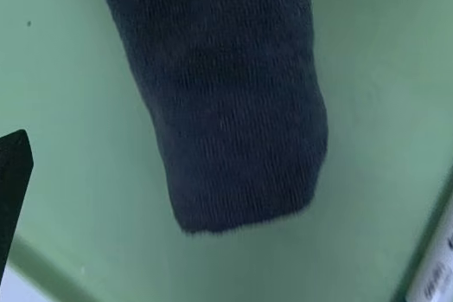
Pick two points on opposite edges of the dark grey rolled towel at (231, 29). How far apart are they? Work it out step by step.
Real size ≈ 6.2 cm
Opposite edges: (125, 55), (311, 10)
Apparent size = √((311 − 125)² + (55 − 10)²) = 191 px
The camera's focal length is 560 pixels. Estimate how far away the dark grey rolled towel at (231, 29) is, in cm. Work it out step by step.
Distance from the camera = focal length × real size ÷ apparent size = 560 × 6.2 ÷ 191 = 18.2 cm
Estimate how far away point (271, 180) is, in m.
0.182
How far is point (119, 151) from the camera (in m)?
0.233
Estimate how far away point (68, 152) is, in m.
0.237
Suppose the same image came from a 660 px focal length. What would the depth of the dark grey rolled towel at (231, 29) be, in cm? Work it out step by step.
Distance from the camera = focal length × real size ÷ apparent size = 660 × 6.2 ÷ 191 = 21.4 cm
